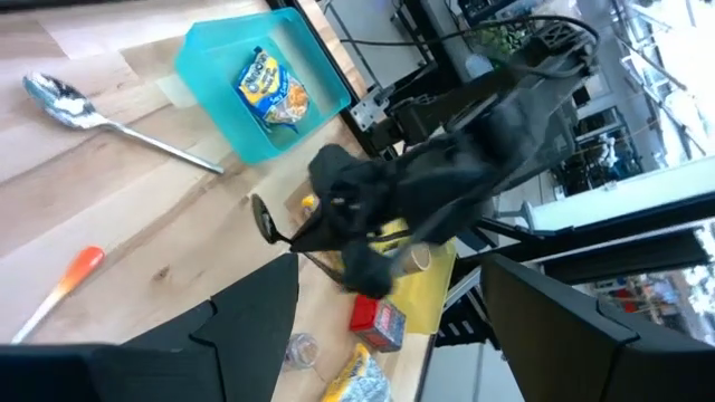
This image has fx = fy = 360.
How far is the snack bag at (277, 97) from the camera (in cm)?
51.8
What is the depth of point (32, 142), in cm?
32.0
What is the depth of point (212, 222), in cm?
43.3
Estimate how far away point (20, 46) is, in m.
0.336
